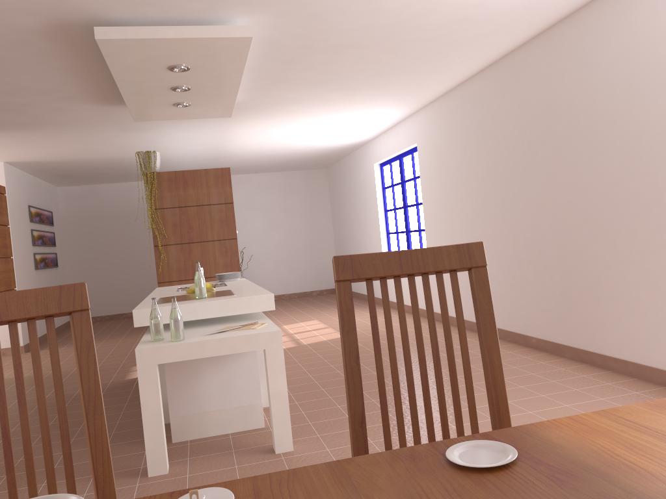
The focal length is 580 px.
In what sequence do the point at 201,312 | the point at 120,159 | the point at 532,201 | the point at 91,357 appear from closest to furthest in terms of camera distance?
the point at 91,357, the point at 201,312, the point at 532,201, the point at 120,159

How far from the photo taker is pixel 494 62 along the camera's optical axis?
199 inches

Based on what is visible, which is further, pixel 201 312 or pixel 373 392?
pixel 373 392

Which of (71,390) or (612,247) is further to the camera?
(71,390)

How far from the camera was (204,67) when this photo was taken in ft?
13.0

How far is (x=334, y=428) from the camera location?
3.34m

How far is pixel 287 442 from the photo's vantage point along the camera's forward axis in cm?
304

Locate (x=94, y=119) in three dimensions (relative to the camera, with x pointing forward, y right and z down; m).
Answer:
(5.71, -2.36, -1.28)

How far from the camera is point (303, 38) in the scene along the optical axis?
3998 mm

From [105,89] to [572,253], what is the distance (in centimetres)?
392

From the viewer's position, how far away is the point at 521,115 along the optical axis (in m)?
4.75

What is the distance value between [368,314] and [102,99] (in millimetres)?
4492

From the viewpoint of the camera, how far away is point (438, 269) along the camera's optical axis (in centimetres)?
125

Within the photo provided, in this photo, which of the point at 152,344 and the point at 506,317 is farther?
the point at 506,317

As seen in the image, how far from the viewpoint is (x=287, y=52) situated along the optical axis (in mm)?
4253

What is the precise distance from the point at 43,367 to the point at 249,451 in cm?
422

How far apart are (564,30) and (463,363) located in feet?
12.1

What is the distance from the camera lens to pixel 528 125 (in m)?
4.67

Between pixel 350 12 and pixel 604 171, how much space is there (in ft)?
6.52

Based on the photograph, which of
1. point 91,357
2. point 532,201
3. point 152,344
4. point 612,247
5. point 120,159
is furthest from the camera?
point 120,159

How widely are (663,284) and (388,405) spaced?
1828 mm

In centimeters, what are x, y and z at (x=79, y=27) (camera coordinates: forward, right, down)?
(344, -151, -132)

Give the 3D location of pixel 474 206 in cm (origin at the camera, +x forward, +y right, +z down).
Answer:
(569, 140, -43)
